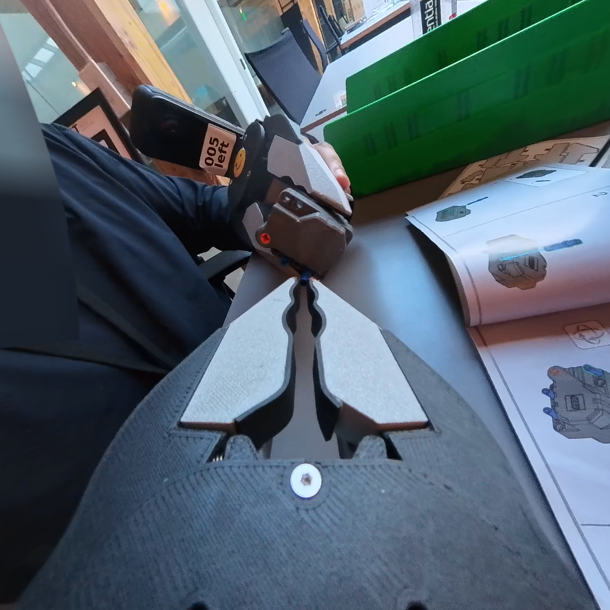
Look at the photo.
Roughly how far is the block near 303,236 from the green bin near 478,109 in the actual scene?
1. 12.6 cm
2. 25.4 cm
2
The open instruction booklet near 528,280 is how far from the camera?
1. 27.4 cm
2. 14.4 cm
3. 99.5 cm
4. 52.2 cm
2
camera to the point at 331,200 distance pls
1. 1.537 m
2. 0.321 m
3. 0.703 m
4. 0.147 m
4
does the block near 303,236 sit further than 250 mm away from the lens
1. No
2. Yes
1
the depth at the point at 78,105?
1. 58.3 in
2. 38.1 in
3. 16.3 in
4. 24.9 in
4
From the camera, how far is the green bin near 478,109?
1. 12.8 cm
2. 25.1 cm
2
